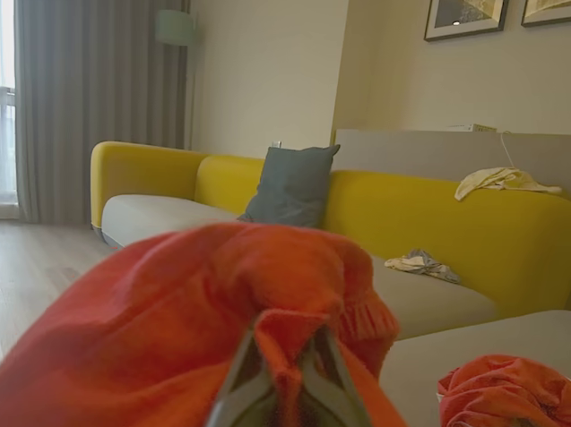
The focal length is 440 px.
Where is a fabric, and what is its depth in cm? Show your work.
Pixel: (99, 72)
Edges: (16, 93), (184, 93)
Span in the image = 184 - 16 = 168 px
Actual span: about 115.6 cm
Depth = focal length * actual span / span in the image = 440 * 115.6 / 168 = 302.8 cm
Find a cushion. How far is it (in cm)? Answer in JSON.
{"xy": [289, 200], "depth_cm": 185.4}
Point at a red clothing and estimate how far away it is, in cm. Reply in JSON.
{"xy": [505, 388], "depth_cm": 46.7}
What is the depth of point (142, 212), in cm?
213.5
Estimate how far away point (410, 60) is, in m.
2.190
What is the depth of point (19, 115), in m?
2.973
